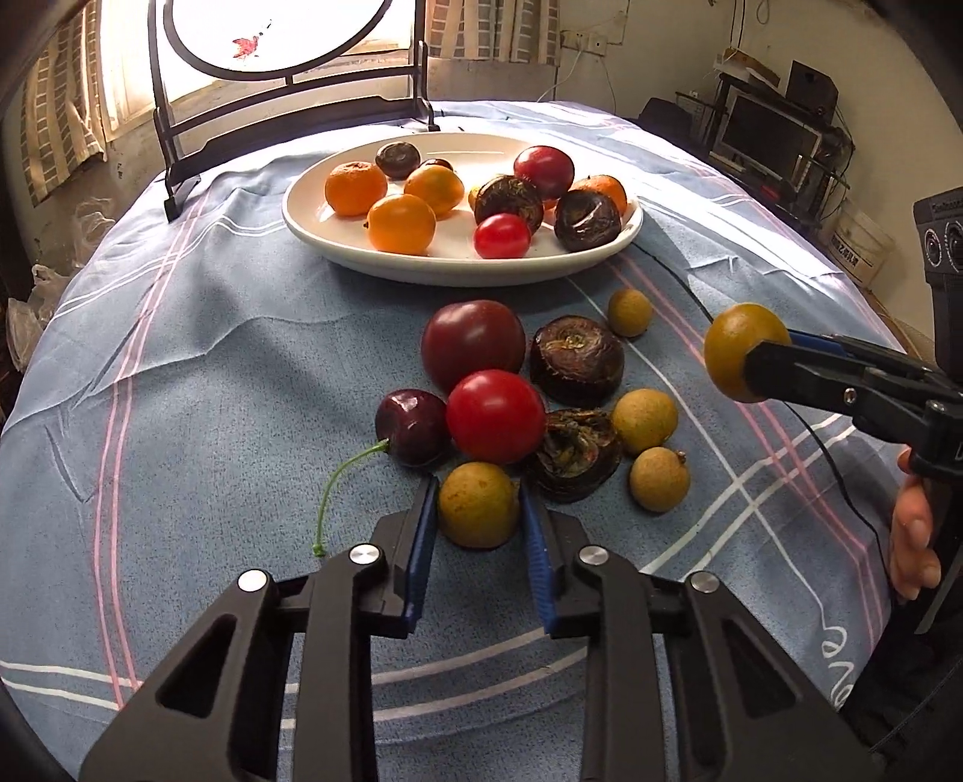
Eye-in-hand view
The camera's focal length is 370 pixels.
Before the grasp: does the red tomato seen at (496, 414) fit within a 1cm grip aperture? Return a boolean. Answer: false
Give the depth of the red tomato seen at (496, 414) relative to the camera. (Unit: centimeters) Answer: 10.7cm or so.
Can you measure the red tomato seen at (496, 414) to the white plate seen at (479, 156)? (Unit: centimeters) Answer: Just about 30.8cm.
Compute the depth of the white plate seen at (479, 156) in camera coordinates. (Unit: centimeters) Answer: 30.4cm, roughly.
